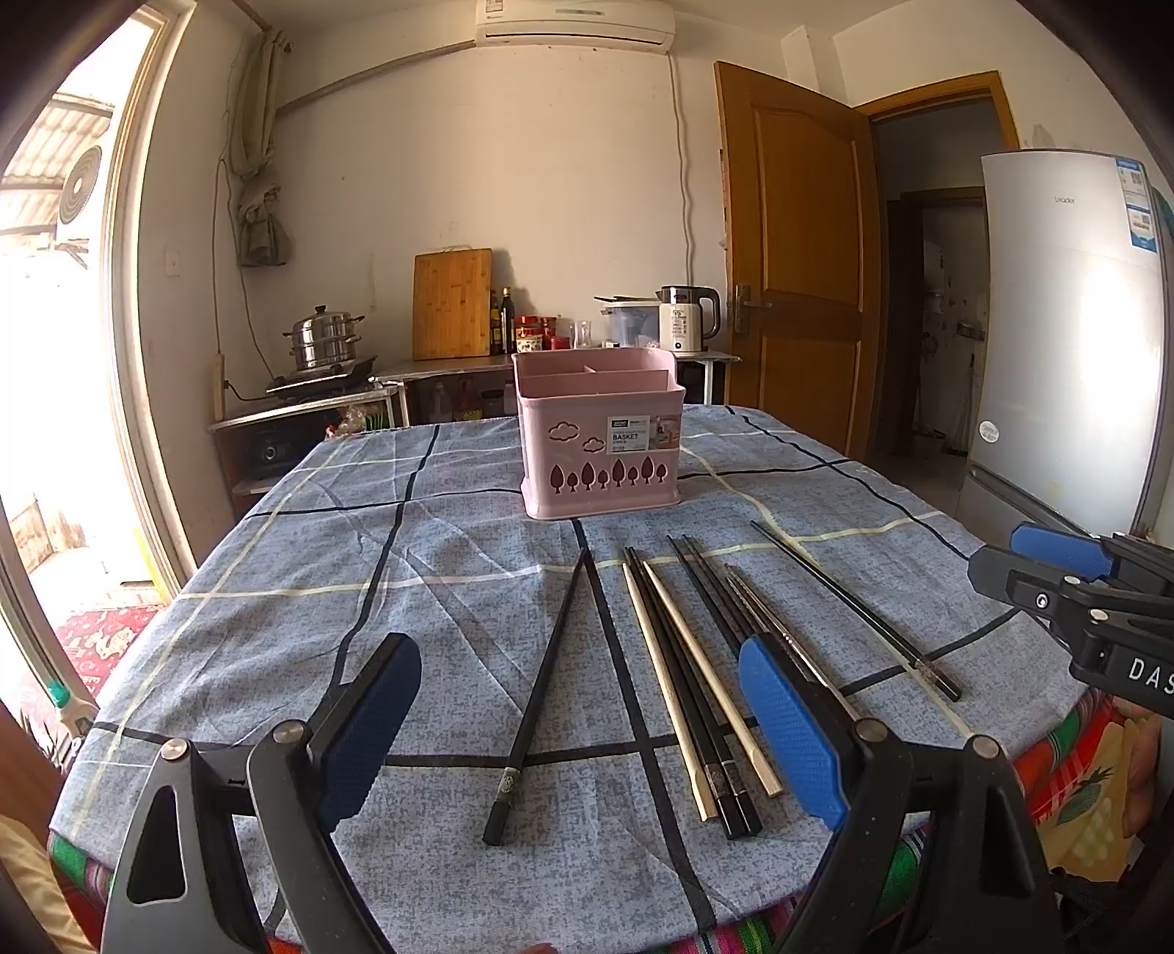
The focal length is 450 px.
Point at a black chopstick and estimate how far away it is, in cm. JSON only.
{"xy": [511, 776], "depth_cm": 17.1}
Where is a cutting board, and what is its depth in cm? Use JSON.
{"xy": [450, 289], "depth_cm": 152.6}
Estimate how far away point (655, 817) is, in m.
0.153
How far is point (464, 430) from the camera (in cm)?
67.6
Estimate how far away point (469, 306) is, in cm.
155.3
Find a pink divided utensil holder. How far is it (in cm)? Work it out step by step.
Location: (596, 415)
Endpoints: (522, 437), (679, 428)
Size in the image = sqrt((679 - 522)^2 + (437 - 428)^2) = 157 px
True size ≈ 14.0 cm
Depth = focal length * true size / size in the image = 450 * 14.0 / 157 = 40.1 cm
